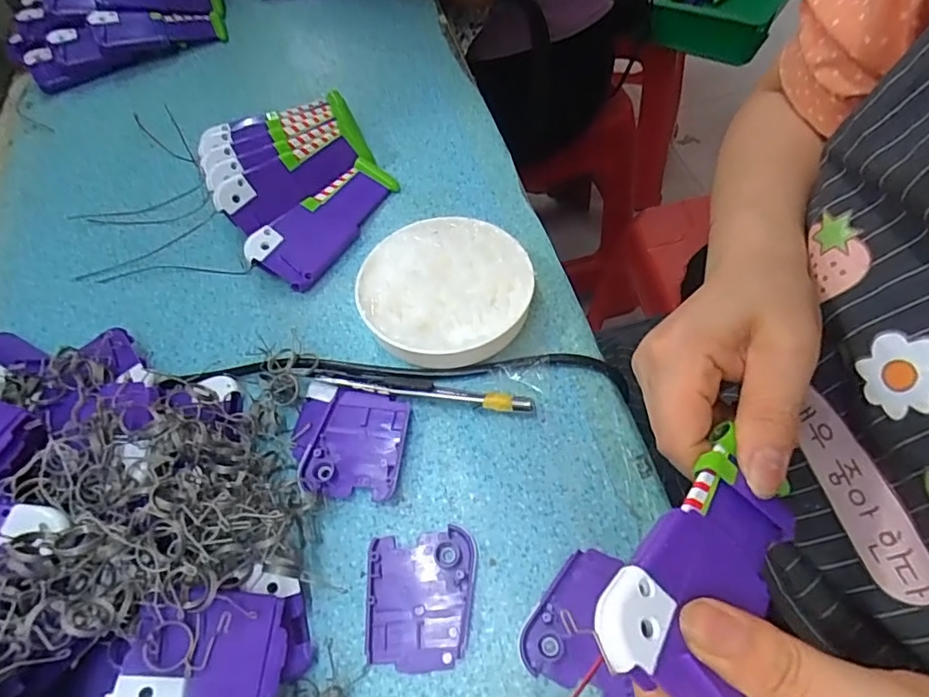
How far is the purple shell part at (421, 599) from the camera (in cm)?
26.5
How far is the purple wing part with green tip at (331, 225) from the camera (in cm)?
39.9
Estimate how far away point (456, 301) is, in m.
0.33
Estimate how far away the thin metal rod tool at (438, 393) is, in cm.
31.4
